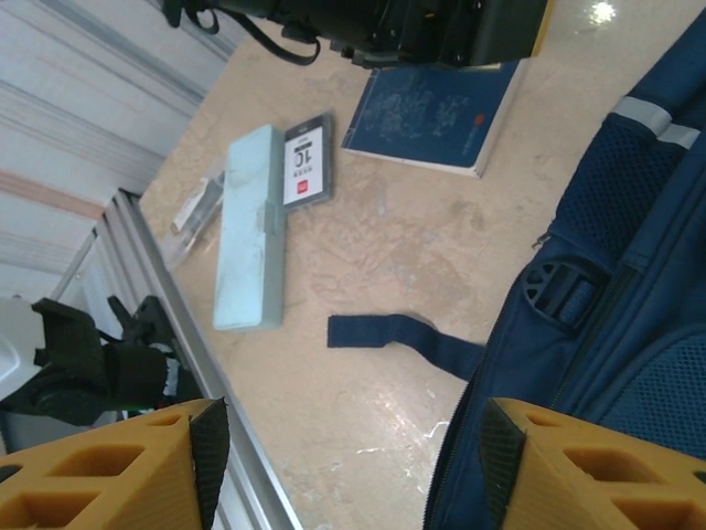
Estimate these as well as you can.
(1) The spot at pixel (655, 340) vs the spot at pixel (287, 254): is the first one farther from the camera? Return a boolean.
Solution: false
(2) i need the depth for the spot at pixel (626, 231)
(in m)
Solution: 0.199 m
(3) So is the spot at pixel (237, 311) further from the camera than 0.9 m, would you say? Return a boolean.
Solution: false
(4) Depth to the spot at pixel (534, 53), please. (in m)
Solution: 0.217 m
